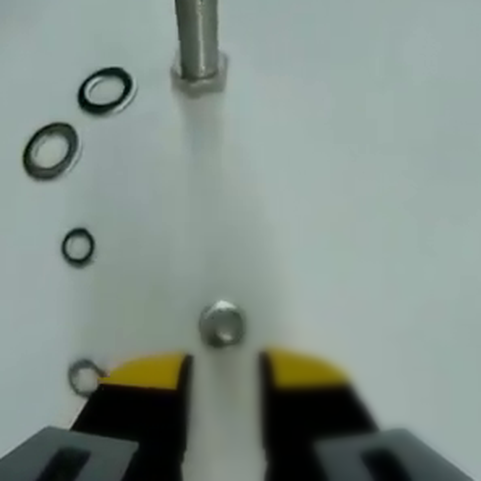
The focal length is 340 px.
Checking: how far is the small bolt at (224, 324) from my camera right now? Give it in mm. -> 140 millimetres
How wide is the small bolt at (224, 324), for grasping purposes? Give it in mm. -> 19 millimetres
